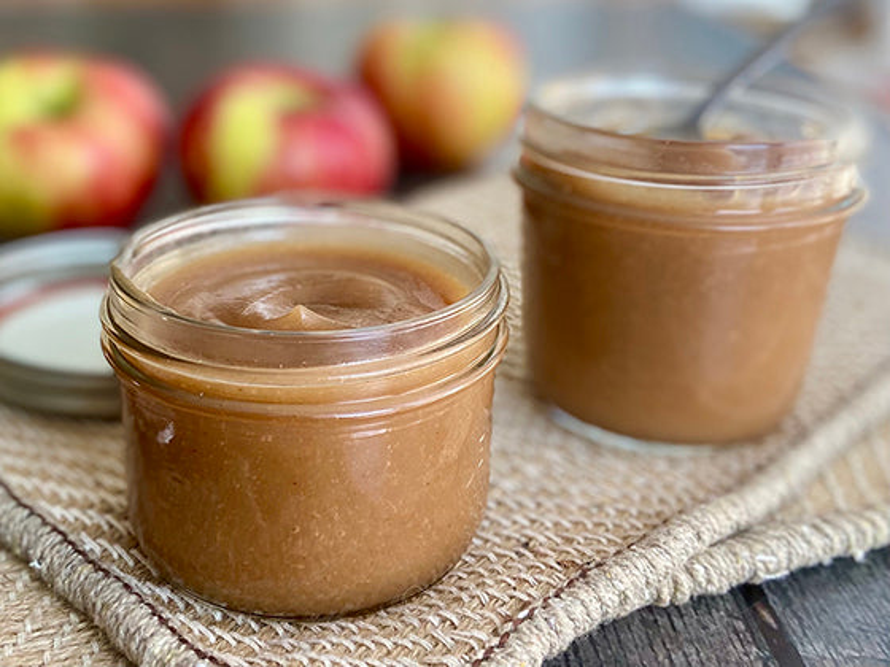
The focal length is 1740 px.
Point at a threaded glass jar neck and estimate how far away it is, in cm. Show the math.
Position in the image: (304, 345)
Edge pixels: (110, 291), (504, 288)
Size in pixels = √((504 - 110)² + (291 - 288)²) = 394 px
True size ≈ 7.0 cm
Distance = focal length × true size / size in pixels = 1740 × 7.0 / 394 = 30.9 cm
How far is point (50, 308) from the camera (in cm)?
40.4
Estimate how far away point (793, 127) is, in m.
0.394
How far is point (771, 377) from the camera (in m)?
0.366
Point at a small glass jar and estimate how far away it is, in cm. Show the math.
Position in the image: (305, 420)
Edge pixels: (277, 613), (337, 204)
Size in pixels = √((337 - 277)² + (613 - 204)²) = 413 px
True size ≈ 7.2 cm
Distance = focal length × true size / size in pixels = 1740 × 7.2 / 413 = 30.3 cm
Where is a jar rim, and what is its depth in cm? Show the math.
Position in the image: (312, 210)
Edge pixels: (118, 254), (499, 267)
Size in pixels = √((499 - 118)² + (267 - 254)²) = 381 px
True size ≈ 7.6 cm
Distance = focal length × true size / size in pixels = 1740 × 7.6 / 381 = 34.7 cm
